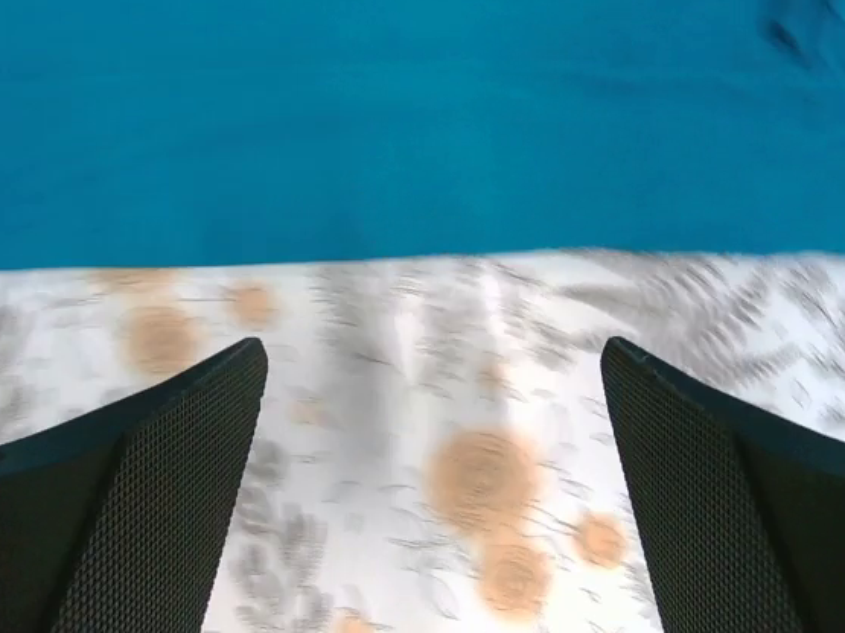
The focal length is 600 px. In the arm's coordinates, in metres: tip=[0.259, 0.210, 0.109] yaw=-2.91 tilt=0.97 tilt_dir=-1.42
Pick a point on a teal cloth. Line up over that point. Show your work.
Teal cloth: pixel (218, 84)
Going straight down, the gripper lands at: (408, 344)
Offset right in the image ≈ -0.079 m
Offset up in the image ≈ 0.106 m
Image right, in the arm's axes = (cos(yaw), sin(yaw)) = (cos(-2.91), sin(-2.91)) = (-0.973, -0.230)
Image up, in the arm's axes = (-sin(yaw), cos(yaw)) = (0.230, -0.973)
Move = offset right * image right + offset up * image up = -0.079 * (-0.973, -0.230) + 0.106 * (0.230, -0.973) = (0.101, -0.085) m
New position = tip + move = (0.259, 0.210) + (0.101, -0.085) = (0.360, 0.125) m
Length of the move = sqrt(0.101^2 + (-0.085)^2) = 0.132 m
Lined up before moving (within 0.02 m)? 0.132 >= 0.02, so no
